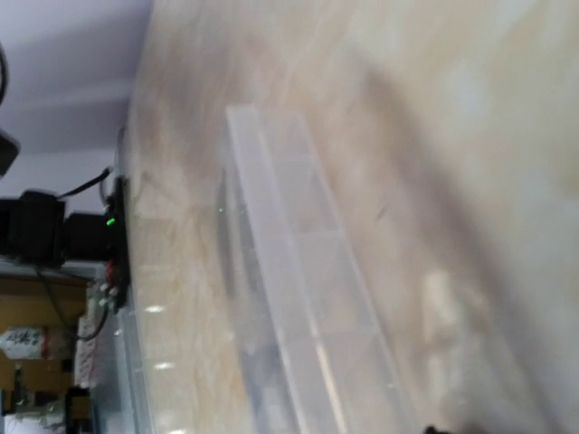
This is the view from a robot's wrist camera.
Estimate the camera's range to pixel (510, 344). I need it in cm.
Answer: Depth: 8.2 cm.
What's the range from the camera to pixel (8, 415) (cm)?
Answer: Roughly 289.0 cm.
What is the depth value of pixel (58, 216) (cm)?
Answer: It's about 51.9 cm away.
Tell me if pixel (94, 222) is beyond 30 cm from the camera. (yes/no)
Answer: yes
